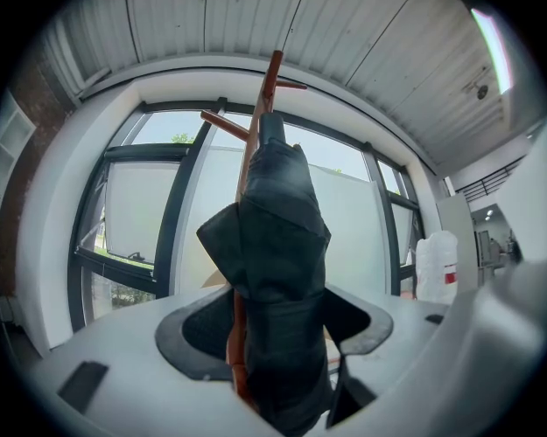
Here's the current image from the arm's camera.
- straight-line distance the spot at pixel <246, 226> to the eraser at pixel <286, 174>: No eraser in view
